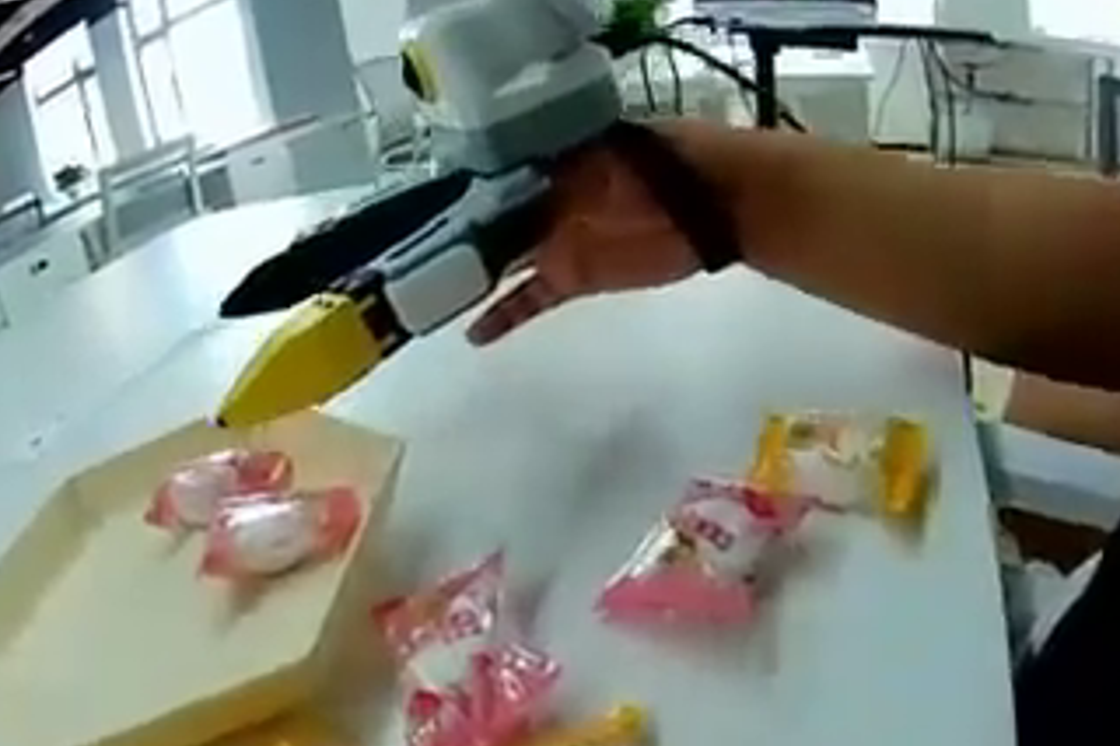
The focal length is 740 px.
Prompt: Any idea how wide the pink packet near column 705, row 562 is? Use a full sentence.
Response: A gripper closing on the pink packet near column 705, row 562 needs an opening of about 0.039 m.

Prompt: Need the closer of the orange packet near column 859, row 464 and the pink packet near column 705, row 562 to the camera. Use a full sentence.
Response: Depth-wise, of the orange packet near column 859, row 464 and the pink packet near column 705, row 562, the nearer is the pink packet.

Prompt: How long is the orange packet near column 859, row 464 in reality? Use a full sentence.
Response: The maximum extent of the orange packet near column 859, row 464 is roughly 0.064 m.

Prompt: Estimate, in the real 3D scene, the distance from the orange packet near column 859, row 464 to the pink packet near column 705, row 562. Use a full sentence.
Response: The pink packet near column 705, row 562 lies at a distance from the orange packet near column 859, row 464 of about 0.073 m.

